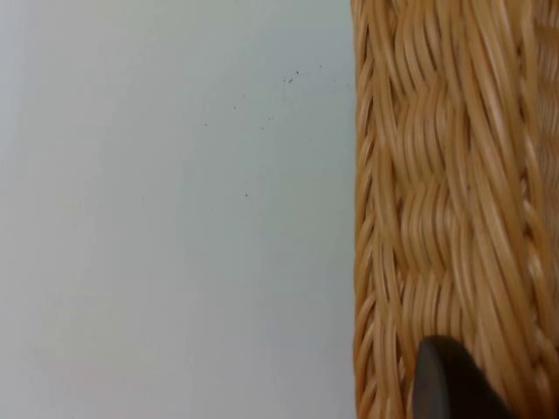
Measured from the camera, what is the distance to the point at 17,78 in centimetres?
21.6

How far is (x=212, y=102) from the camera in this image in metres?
0.26

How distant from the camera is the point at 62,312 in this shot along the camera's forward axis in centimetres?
21.4

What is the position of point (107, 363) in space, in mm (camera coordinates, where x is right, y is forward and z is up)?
(-72, 221, -59)

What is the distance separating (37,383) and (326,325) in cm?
13.5

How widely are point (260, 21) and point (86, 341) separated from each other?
177mm

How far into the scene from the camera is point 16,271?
208 millimetres

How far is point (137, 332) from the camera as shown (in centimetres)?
22.9

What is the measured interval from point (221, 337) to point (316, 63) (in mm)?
154

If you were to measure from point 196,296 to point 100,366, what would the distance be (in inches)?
1.93

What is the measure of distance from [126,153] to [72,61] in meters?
0.04

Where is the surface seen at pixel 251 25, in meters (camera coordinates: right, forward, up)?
(-0.016, 0.274, 0.099)

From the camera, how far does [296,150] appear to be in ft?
0.91

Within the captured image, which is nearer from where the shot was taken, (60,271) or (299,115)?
(60,271)

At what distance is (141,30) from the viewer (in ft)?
0.80

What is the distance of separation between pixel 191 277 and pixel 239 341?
39mm

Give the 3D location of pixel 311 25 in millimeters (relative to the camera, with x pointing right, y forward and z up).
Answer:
(16, 293, 105)

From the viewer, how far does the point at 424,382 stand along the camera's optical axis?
10.2cm

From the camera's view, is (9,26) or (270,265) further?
(270,265)

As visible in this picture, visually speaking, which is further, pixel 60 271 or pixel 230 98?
pixel 230 98

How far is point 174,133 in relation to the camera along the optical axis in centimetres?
24.7
